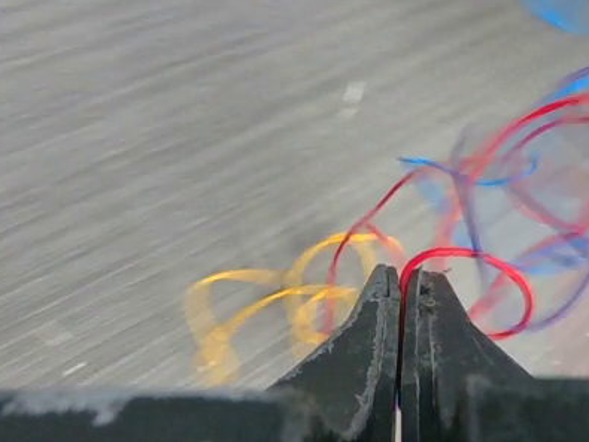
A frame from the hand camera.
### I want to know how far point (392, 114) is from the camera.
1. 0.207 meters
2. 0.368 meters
2

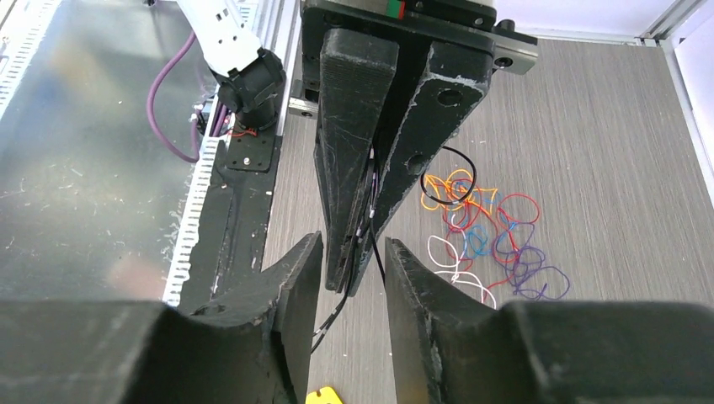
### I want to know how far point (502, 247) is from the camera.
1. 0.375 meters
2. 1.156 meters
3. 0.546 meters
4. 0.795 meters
3

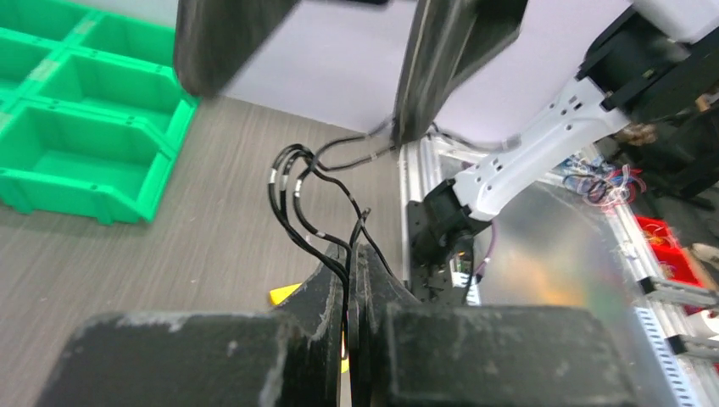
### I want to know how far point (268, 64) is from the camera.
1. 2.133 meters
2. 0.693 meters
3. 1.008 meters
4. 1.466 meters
2

